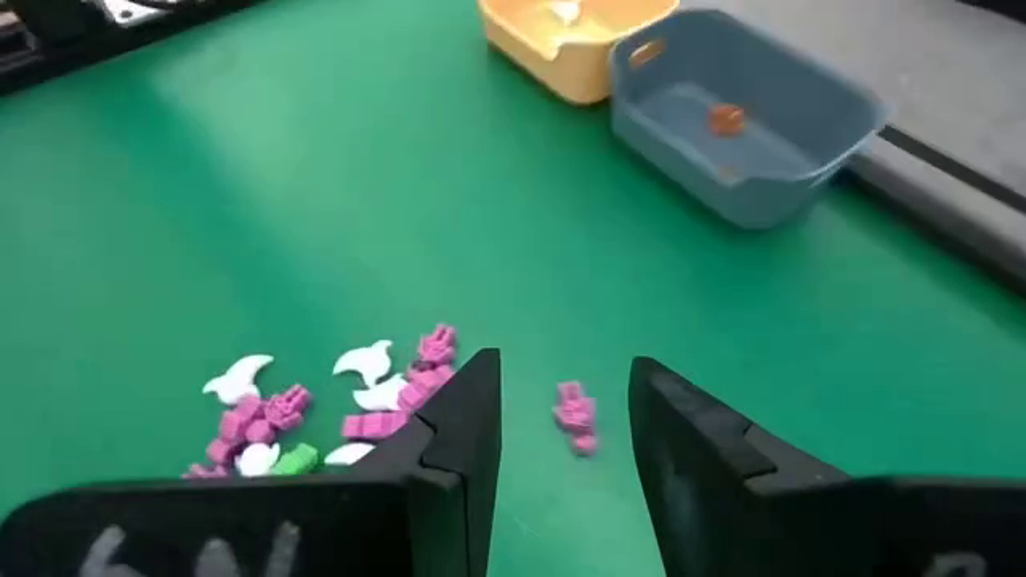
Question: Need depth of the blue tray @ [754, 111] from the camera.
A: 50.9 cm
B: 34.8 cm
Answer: B

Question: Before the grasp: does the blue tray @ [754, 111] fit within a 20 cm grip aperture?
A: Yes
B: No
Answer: A

